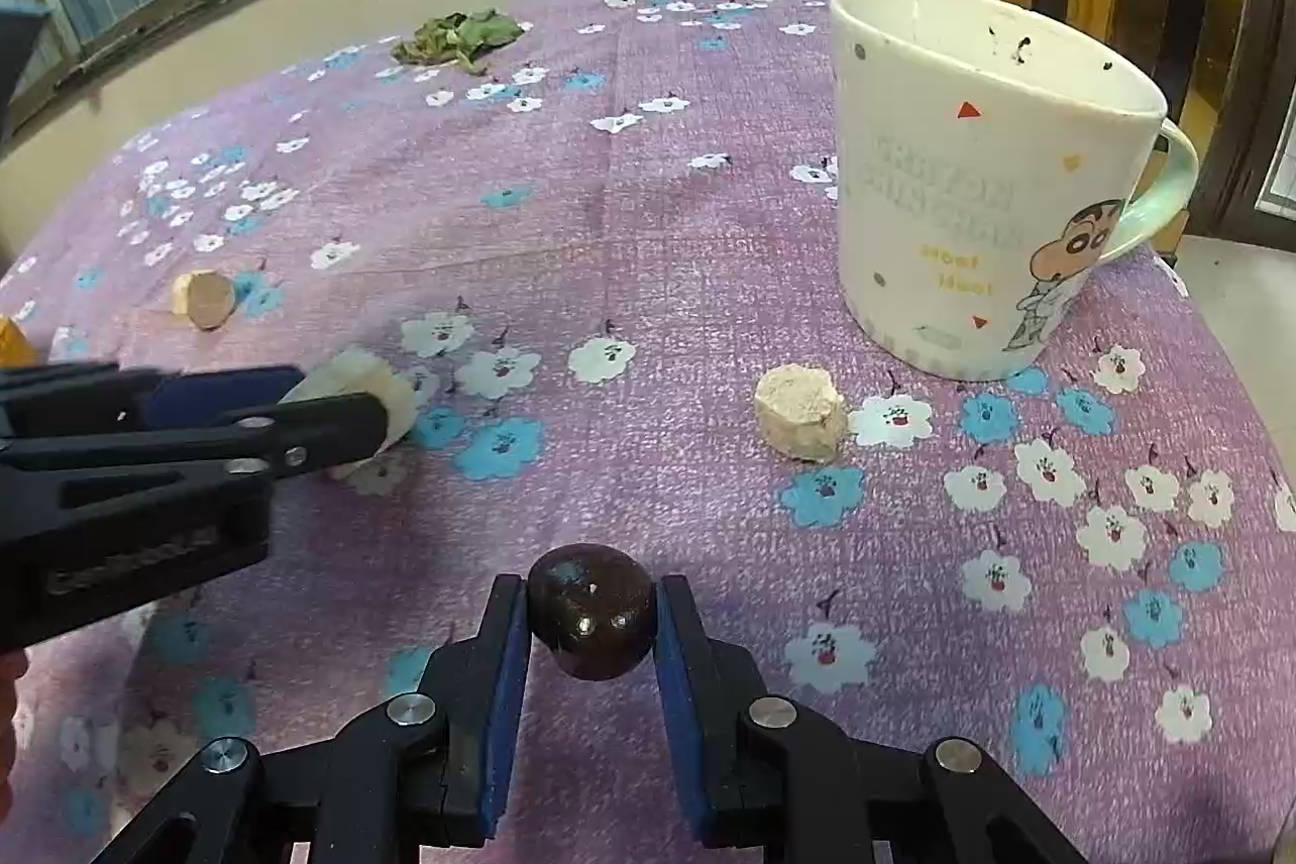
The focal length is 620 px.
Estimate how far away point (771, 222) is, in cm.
22.9
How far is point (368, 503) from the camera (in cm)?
18.0
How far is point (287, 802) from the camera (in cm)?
6.2
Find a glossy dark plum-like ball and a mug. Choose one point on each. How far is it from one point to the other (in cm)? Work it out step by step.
Glossy dark plum-like ball: at (590, 599), depth ≈ 11.1 cm
Mug: at (994, 138), depth ≈ 10.3 cm
Offset in the image plane ≈ 13.0 cm
Depth offset = 11.1 - 10.3 = 0.8 cm
Straight-line distance = sqrt(offset in the image plane^2 + depth offset^2) = sqrt(13.0^2 + 0.8^2) = 13.0 cm
